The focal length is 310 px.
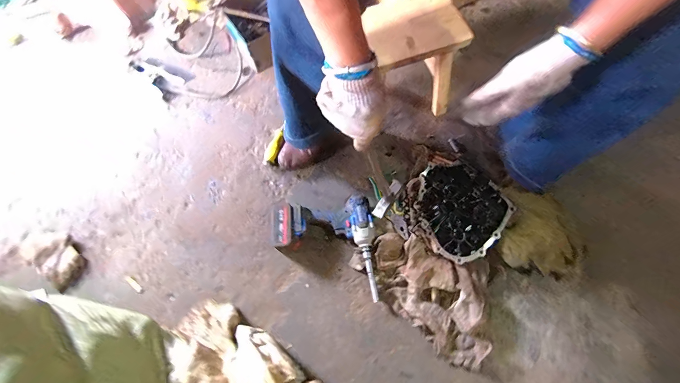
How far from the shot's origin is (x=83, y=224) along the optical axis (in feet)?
2.729

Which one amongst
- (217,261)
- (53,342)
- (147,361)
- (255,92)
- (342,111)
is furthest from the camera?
(255,92)

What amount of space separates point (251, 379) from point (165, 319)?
268mm

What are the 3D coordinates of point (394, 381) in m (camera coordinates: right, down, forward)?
(0.121, 0.422, 0.692)

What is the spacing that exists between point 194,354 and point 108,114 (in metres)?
0.825

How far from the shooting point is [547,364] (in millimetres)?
713

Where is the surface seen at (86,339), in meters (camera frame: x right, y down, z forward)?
(-0.459, 0.268, 0.563)

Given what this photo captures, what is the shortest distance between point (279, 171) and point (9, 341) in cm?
59.9

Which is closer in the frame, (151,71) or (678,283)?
(678,283)

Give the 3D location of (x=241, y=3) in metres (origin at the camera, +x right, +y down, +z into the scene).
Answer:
(-0.303, -0.577, 0.956)

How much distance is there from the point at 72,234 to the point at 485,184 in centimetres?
108.3

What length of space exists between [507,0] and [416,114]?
52.9cm

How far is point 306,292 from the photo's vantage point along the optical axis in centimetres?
77.4

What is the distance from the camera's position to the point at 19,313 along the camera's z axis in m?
0.509

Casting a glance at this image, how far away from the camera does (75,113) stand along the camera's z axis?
3.303 ft

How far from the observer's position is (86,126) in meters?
0.988

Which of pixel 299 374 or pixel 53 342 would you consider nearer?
pixel 53 342

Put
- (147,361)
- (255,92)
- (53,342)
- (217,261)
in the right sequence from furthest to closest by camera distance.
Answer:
1. (255,92)
2. (217,261)
3. (147,361)
4. (53,342)

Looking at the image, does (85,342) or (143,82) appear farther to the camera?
(143,82)

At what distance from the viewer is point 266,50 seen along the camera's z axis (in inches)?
38.08

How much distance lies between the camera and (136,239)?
0.828m

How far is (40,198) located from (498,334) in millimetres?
1278

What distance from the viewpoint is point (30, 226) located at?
0.832 m
